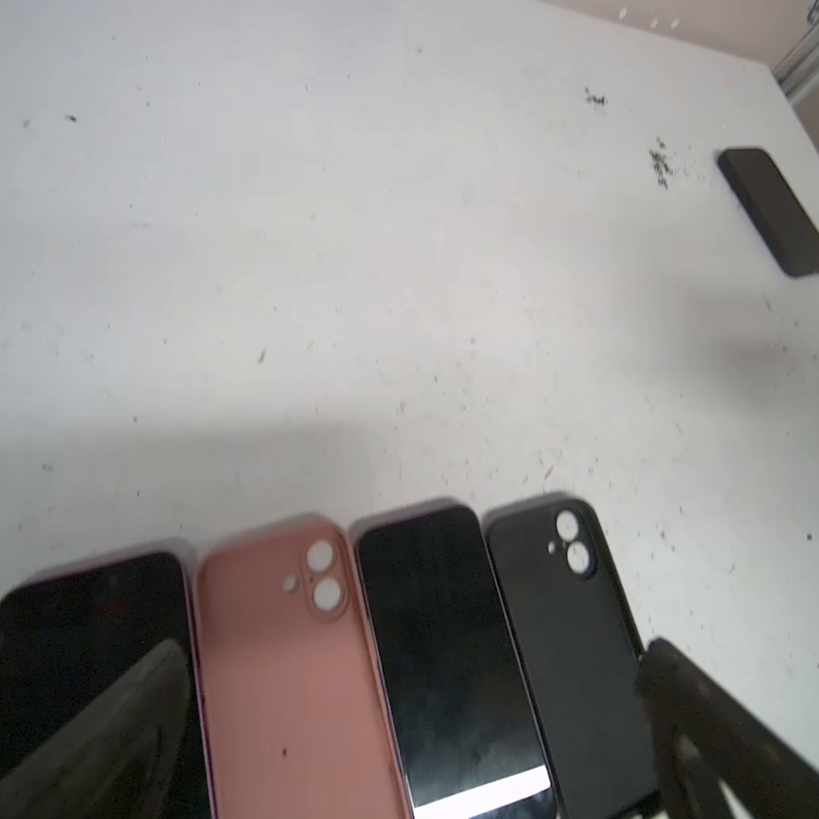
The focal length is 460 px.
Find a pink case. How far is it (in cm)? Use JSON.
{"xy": [297, 729], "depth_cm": 20.6}
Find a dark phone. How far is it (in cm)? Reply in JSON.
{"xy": [793, 240], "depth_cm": 46.7}
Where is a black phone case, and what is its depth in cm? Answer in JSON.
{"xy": [570, 618], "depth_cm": 26.0}
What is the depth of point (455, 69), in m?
0.426
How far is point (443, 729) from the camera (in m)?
0.221
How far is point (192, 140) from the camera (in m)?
0.313
